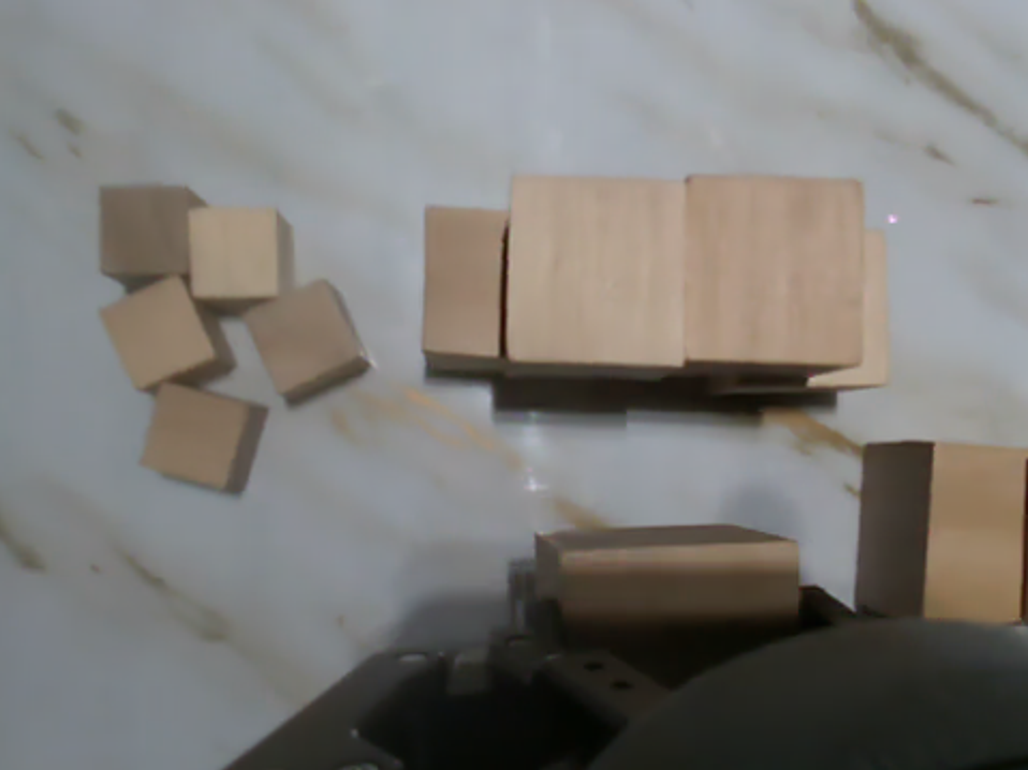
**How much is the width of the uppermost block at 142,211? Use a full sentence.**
For the uppermost block at 142,211, the width is 2.8 cm.

